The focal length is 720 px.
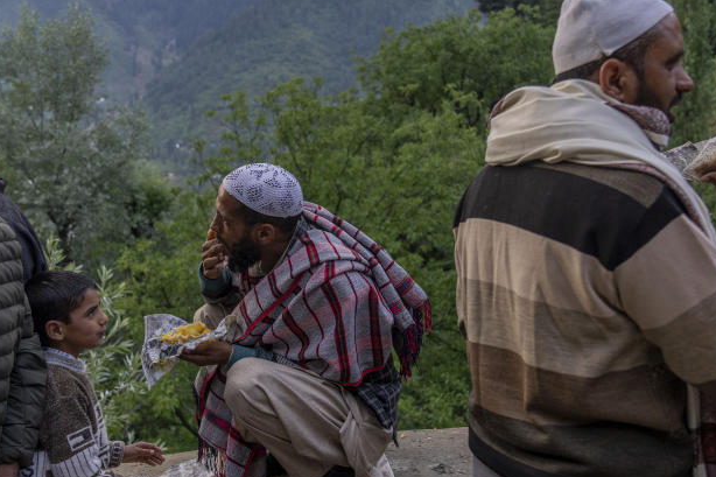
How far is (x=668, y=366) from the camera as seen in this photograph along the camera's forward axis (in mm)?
1585

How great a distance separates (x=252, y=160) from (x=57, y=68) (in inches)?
773

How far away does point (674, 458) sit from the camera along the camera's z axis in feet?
5.40

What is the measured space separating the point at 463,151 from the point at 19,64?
20739 mm

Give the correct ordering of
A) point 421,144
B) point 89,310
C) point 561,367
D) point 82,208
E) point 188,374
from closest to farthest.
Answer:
point 561,367 → point 89,310 → point 188,374 → point 421,144 → point 82,208

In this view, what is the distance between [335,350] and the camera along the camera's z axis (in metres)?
2.78

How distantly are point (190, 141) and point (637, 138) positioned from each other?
10.0 m

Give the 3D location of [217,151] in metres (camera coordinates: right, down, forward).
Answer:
(-2.65, -1.65, 13.48)

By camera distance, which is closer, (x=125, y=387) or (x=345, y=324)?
(x=345, y=324)

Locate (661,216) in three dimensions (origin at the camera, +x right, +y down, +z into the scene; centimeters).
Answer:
(62, -5, 150)

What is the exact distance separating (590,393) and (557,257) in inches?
12.1

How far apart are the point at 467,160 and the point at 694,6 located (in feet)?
24.4

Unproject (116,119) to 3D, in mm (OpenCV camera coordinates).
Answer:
(-8909, -4382, 26130)

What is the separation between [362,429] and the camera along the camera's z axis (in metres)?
2.85

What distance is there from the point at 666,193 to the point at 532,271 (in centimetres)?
32

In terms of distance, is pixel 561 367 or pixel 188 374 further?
pixel 188 374

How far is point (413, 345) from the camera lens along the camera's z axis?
9.91 ft

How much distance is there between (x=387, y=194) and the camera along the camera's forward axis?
11.8 metres

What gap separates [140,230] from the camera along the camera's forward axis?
25083 millimetres

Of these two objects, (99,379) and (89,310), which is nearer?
(89,310)

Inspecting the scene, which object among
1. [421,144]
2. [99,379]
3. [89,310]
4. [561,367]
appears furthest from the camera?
[421,144]

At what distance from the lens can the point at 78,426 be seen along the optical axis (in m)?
2.39

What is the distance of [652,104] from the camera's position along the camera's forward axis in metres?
1.75
